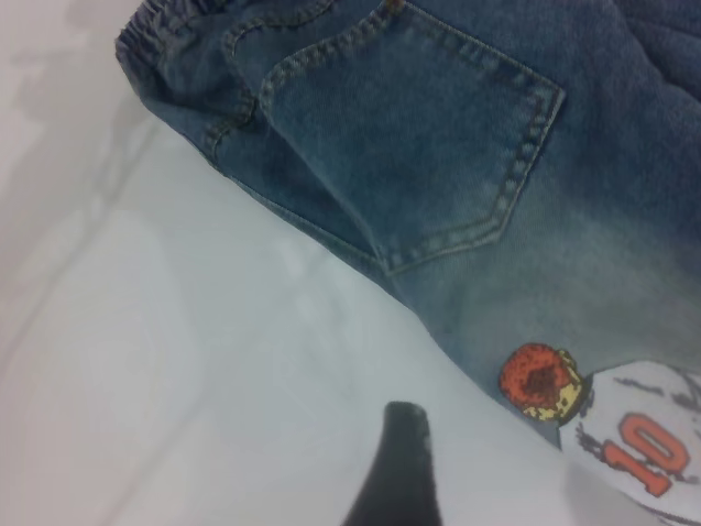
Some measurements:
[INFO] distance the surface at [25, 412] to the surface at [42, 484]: 1.8 inches
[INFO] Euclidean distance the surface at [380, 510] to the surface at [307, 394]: 9.6 inches
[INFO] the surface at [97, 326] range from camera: 15.6 inches
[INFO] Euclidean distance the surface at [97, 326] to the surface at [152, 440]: 3.2 inches
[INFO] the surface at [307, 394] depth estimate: 13.0 inches
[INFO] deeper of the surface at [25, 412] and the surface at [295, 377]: the surface at [25, 412]
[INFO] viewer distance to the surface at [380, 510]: 3.6 inches
